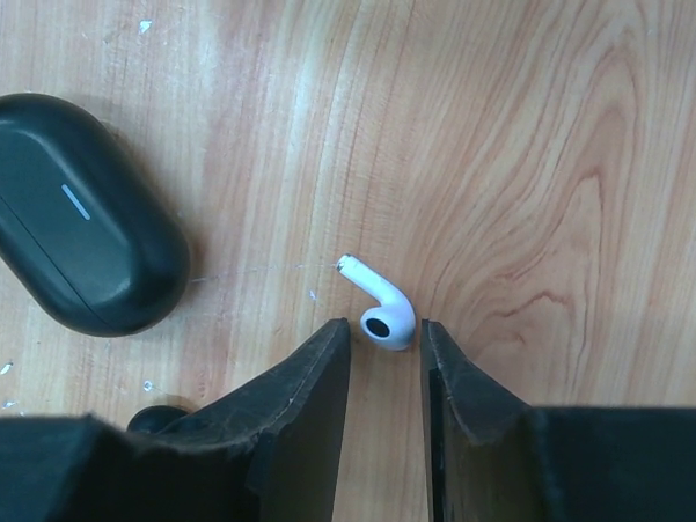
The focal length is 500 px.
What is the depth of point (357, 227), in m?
0.150
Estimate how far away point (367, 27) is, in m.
0.144
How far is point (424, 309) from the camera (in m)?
0.155
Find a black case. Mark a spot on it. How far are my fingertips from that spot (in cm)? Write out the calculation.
Where the fingertips would meet: pixel (381, 335), depth ≈ 14.9 cm
Black case: pixel (53, 196), depth ≈ 11.9 cm
Forward = object depth − fingertip depth = 11.9 − 14.9 = -3.0 cm
Right of the fingertips ≈ -7.8 cm
Down from the fingertips ≈ -3.7 cm
Total distance = √(forward² + right² + down²) = √((-3.0)² + (-7.8)² + (-3.7)²) = 9.1 cm
